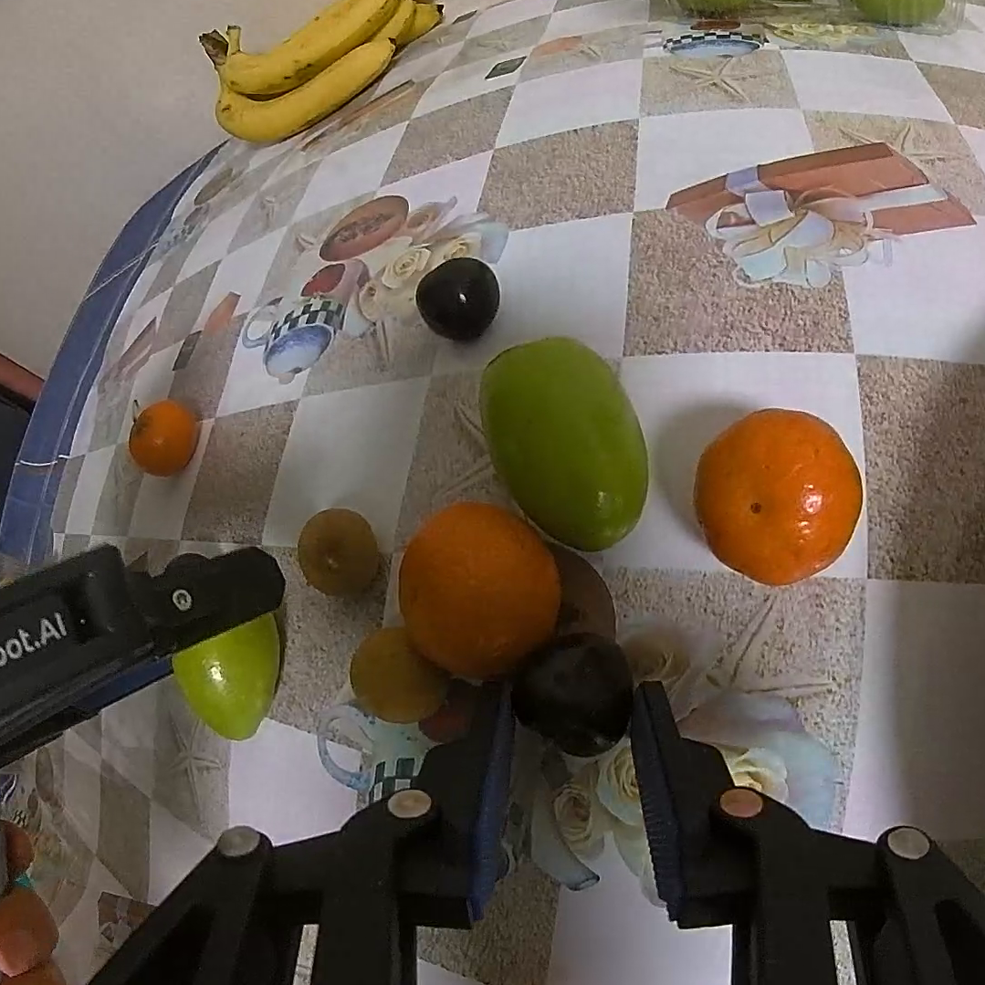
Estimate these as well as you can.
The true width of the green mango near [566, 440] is 34 mm.
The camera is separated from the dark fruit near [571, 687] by 115 mm.
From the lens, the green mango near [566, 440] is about 118 mm away.
